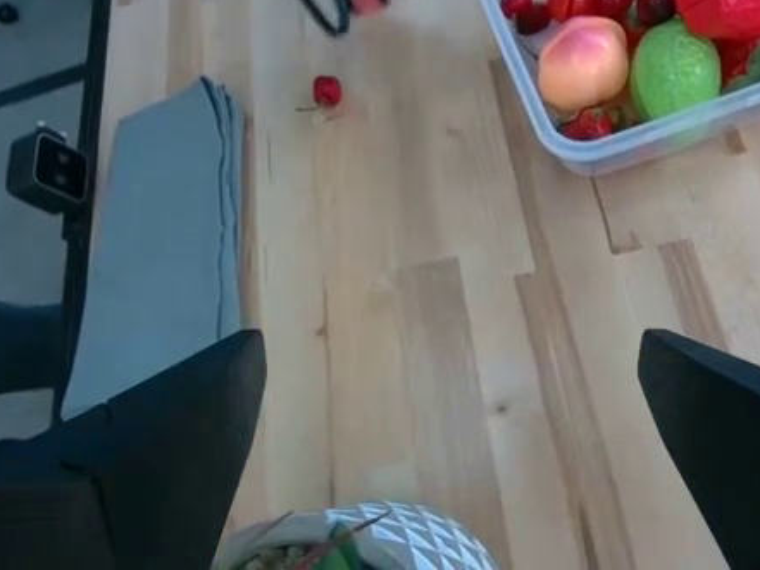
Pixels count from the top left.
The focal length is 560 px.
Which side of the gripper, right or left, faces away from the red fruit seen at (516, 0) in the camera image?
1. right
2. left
2
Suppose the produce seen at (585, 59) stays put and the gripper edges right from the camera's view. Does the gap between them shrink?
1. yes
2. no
1
